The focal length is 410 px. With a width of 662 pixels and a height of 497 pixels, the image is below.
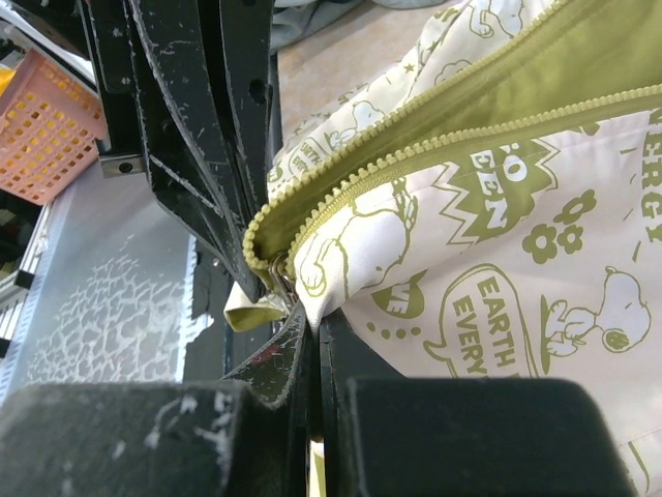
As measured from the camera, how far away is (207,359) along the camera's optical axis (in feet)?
1.224

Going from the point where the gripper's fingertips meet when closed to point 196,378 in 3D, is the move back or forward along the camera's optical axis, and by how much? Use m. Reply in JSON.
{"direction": "forward", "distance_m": 0.221}

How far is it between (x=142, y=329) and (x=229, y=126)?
0.364 m

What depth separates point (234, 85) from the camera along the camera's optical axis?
0.151 metres

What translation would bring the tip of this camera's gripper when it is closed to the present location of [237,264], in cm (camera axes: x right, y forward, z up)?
(-3.4, 1.6, 1.5)

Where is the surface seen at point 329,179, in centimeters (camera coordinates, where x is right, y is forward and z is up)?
(0.0, 13.9, 2.5)

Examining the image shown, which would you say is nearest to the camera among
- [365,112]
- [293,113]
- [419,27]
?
[365,112]

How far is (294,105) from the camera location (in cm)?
50.0

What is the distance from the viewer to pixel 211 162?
149 millimetres

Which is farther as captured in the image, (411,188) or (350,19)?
(350,19)

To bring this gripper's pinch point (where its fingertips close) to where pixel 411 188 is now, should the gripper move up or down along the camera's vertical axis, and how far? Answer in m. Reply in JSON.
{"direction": "up", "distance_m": 0.039}

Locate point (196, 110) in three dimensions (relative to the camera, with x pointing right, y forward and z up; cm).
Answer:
(-4.9, 14.5, 5.1)

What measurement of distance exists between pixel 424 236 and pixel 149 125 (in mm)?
121

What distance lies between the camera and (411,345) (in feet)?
0.473

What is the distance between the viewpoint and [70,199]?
0.760 meters

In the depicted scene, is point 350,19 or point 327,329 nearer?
point 327,329

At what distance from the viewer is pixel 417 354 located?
146 mm

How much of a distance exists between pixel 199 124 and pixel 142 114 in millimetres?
32

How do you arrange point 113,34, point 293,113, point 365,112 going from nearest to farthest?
1. point 113,34
2. point 365,112
3. point 293,113

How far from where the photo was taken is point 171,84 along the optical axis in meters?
0.140

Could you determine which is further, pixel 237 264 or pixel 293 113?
pixel 293 113

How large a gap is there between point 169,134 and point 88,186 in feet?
2.261

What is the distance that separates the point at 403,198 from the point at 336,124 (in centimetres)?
25.4

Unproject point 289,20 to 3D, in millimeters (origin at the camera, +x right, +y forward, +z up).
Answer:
(-56, 542, 313)

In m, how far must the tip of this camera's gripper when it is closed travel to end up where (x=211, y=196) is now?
0.064

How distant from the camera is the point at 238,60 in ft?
0.489
